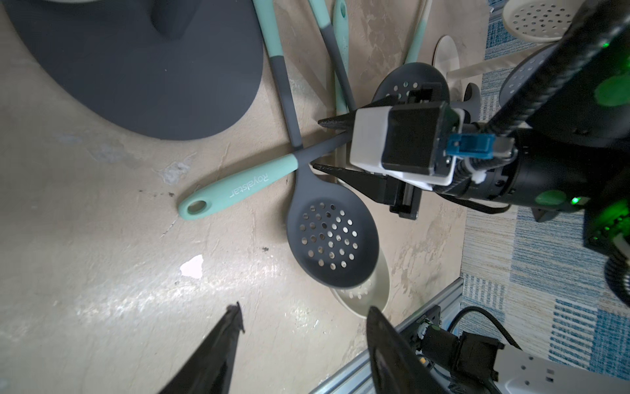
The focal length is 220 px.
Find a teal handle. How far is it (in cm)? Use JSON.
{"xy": [235, 187], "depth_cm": 16.9}
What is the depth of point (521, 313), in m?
0.577
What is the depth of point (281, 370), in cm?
23.6
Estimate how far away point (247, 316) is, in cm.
20.3
